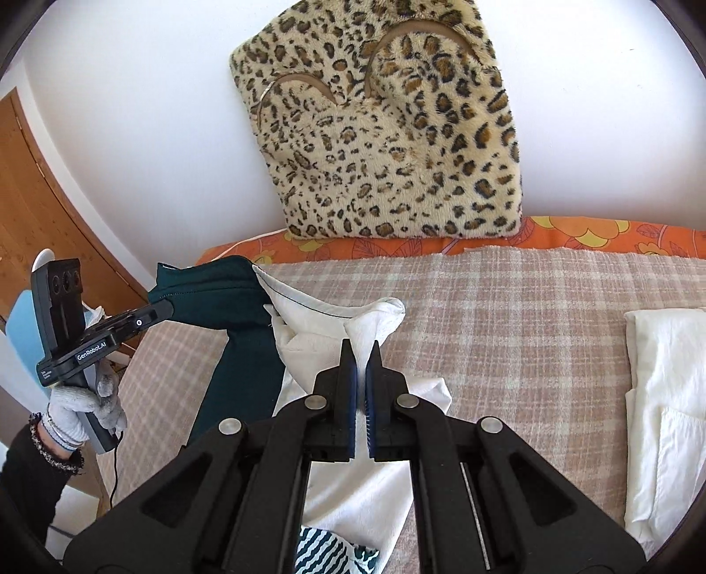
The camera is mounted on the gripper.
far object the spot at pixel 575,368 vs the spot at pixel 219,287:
The spot at pixel 219,287.
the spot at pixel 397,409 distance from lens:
7.4 centimetres.
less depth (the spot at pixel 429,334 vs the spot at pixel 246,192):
The spot at pixel 429,334.
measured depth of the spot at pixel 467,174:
26.5 centimetres.
